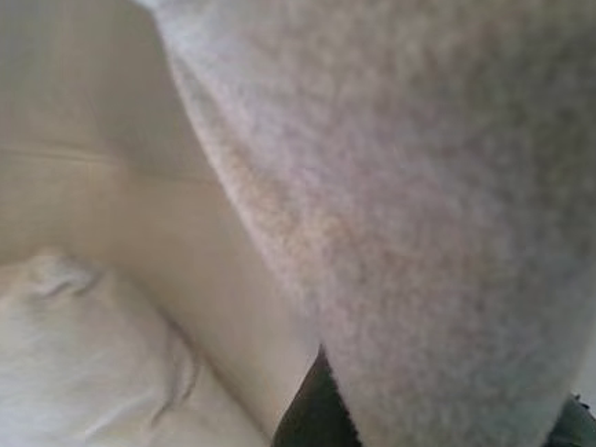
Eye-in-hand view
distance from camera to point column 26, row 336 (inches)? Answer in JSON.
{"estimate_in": 12.7}

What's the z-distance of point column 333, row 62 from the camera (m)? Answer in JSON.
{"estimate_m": 0.065}

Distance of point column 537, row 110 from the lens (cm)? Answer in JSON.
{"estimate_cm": 5.9}

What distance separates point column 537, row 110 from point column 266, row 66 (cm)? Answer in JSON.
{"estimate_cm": 3.3}

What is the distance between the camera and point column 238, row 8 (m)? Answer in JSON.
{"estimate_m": 0.070}

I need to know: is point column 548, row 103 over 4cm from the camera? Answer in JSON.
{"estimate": true}

